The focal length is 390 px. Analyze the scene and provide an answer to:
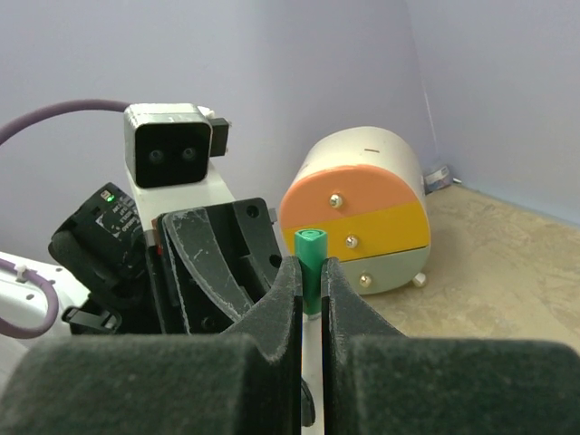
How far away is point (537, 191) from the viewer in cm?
68.7

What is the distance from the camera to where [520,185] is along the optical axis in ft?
2.354

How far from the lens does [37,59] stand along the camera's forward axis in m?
0.602

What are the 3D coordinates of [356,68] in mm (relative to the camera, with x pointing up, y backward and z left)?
(296, -773, -133)

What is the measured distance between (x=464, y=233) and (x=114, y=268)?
0.626 m

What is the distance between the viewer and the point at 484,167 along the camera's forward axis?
785 mm

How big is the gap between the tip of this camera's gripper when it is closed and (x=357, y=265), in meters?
0.490

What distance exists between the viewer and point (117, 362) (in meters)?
0.034

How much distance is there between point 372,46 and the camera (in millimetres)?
770

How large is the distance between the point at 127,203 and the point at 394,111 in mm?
685

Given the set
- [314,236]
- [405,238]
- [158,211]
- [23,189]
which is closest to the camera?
[314,236]

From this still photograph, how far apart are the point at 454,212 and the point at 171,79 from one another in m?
0.590

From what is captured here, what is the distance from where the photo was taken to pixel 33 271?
0.340 metres

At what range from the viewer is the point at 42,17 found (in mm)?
591

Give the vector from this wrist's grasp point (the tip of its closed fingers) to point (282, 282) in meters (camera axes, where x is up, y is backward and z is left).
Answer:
(-0.001, 0.035, 0.011)

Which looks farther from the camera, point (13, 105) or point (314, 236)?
point (13, 105)

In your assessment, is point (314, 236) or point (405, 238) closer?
point (314, 236)

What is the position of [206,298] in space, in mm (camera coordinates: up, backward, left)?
(-42, -207, 43)

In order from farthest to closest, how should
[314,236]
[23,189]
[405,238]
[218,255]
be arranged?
[23,189] → [405,238] → [218,255] → [314,236]

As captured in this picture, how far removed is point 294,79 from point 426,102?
31.9cm

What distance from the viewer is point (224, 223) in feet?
0.726

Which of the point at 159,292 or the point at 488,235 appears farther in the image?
the point at 488,235

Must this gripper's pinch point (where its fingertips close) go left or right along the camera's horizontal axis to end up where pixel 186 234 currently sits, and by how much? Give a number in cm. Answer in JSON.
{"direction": "left", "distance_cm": 6.2}

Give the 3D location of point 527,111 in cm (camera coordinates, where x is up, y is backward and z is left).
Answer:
(17.7, -62.6, -39.8)

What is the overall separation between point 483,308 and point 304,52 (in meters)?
0.540

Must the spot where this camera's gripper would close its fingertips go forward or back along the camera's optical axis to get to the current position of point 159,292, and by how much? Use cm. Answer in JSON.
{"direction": "forward", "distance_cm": 6.7}

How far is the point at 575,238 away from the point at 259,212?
0.604 m
